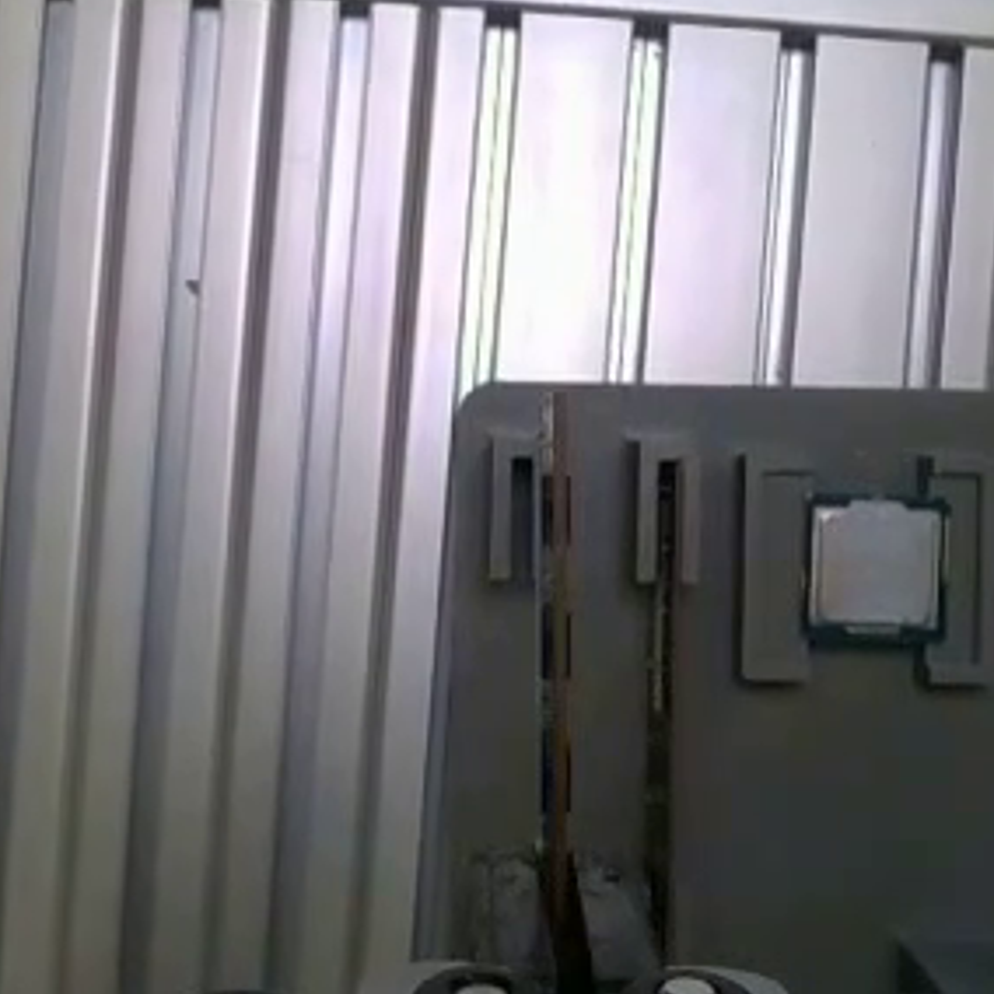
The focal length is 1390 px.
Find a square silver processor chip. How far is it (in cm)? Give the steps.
Location: (876, 551)
Edges: (872, 639), (877, 499)
Size in pixels = sqrt((877 - 872)^2 + (639 - 499)^2) = 140 px
Physical size: about 3.5 cm
Depth = focal length * physical size / size in pixels = 1390 * 3.5 / 140 = 34.8 cm
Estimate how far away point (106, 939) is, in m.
0.368
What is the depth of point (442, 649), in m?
0.368
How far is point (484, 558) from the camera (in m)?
0.360
